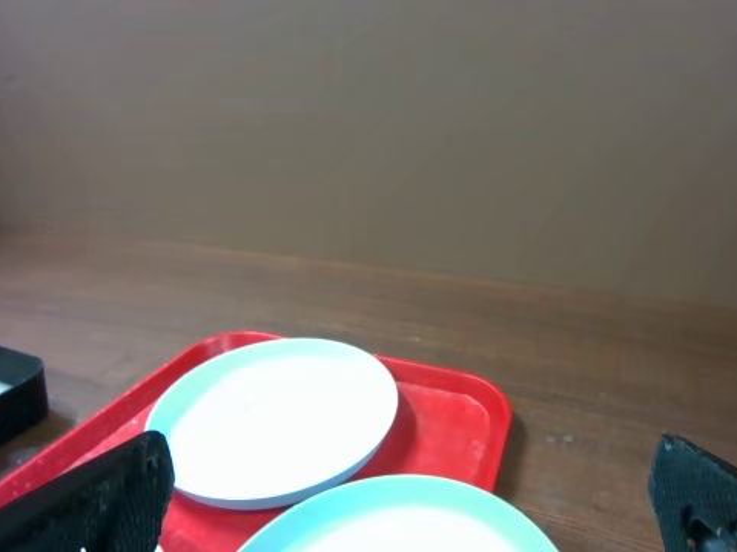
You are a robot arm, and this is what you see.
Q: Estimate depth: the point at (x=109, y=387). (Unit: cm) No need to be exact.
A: 46
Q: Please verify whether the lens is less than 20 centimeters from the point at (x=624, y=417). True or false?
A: false
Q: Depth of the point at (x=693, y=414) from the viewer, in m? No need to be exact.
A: 0.38
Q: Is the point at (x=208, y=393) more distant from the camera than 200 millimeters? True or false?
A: true
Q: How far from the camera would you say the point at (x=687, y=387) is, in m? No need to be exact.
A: 0.41
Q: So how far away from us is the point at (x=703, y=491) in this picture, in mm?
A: 74
